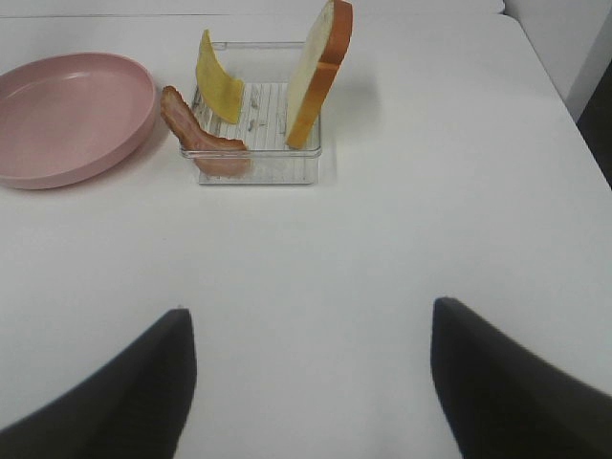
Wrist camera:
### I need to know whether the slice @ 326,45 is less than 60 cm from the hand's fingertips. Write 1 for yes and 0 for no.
1

